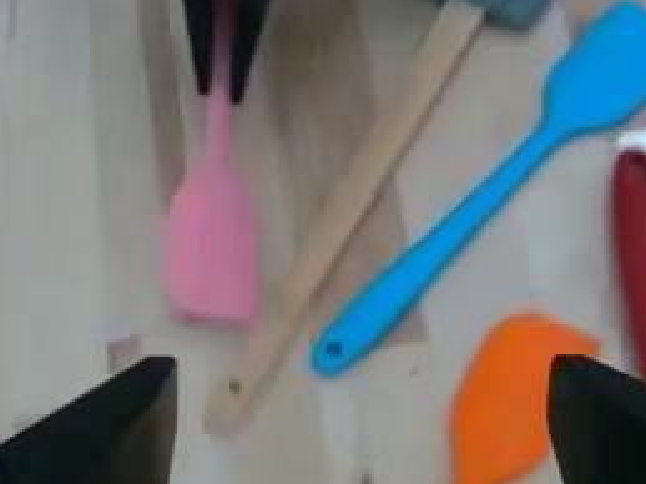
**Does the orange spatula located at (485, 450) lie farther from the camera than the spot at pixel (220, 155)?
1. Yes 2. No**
2

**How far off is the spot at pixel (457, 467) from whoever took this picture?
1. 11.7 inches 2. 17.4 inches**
1

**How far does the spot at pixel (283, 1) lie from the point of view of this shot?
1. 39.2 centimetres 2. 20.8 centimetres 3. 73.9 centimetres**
1

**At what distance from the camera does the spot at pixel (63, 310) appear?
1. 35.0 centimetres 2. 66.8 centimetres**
1

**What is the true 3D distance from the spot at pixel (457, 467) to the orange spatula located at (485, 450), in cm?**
1.2 centimetres

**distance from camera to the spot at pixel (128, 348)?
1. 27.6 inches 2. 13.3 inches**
2

